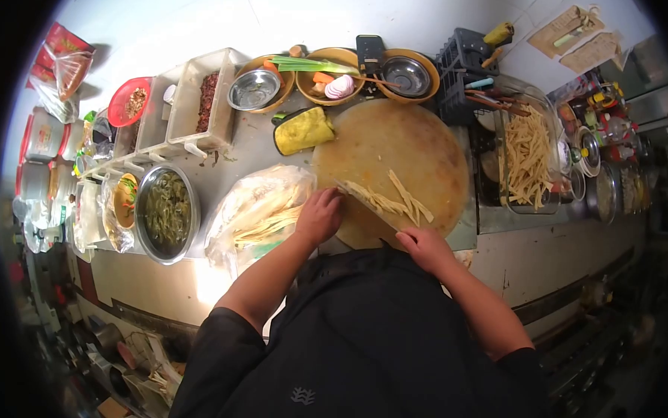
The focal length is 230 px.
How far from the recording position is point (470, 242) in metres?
0.576

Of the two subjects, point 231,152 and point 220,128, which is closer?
point 220,128

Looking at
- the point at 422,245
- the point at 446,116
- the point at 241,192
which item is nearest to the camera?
the point at 422,245

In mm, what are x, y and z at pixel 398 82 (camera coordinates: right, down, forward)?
(188, -381, 596)

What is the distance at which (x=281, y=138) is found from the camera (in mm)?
577

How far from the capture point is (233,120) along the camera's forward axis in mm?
618

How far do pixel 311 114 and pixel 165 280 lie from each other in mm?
1786

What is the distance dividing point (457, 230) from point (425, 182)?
0.169 metres

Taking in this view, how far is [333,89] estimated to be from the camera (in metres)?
0.547

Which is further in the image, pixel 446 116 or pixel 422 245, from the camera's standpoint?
pixel 446 116

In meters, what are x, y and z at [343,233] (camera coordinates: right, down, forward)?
(0.022, 0.061, 0.573)

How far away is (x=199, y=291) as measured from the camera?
135.5cm

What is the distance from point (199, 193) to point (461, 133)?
817 millimetres

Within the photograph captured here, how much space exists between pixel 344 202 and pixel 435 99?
16.37 inches

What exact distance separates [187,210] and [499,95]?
0.831 m

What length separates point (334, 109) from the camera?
0.602 meters

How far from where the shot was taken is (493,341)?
26.2 centimetres

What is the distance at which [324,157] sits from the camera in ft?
1.919

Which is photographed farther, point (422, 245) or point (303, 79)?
point (303, 79)

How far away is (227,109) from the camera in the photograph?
0.552m

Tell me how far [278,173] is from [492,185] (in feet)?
1.950

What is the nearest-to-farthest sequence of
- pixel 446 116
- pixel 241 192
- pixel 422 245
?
1. pixel 422 245
2. pixel 241 192
3. pixel 446 116

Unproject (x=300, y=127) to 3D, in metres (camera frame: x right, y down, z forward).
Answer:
(-0.088, -0.209, 0.567)
